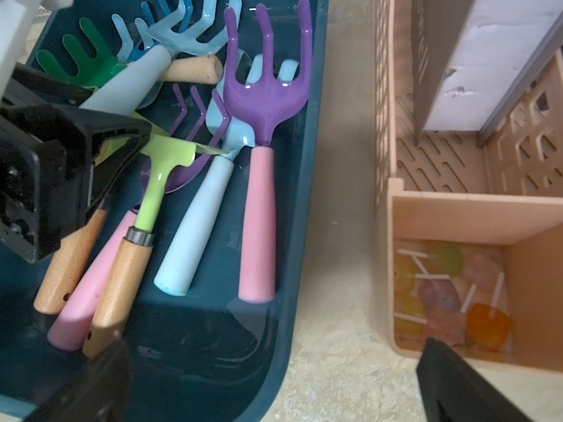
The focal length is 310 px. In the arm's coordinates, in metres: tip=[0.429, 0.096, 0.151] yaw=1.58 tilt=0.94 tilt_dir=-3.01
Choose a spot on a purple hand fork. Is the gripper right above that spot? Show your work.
Purple hand fork: at (268, 101)
Going straight down, the gripper lands at: (310, 362)
Error right in the image ≈ -0.024 m
Error up in the image ≈ 0.174 m
Image right, in the arm's axes = (cos(yaw), sin(yaw)) = (cos(1.58), sin(1.58)) = (-0.009, 1.000)
Image up, in the arm's axes = (-sin(yaw), cos(yaw)) = (-1.000, -0.009)
Move = error right * image right + error up * image up = -0.024 * (-0.009, 1.000) + 0.174 * (-1.000, -0.009) = (-0.174, -0.026) m
New position = tip + move = (0.429, 0.096) + (-0.174, -0.026) = (0.255, 0.070) m
Length of the move = sqrt((-0.174)^2 + (-0.026)^2) = 0.176 m
Lined up (within 0.02 m)? 0.176 >= 0.02, so no
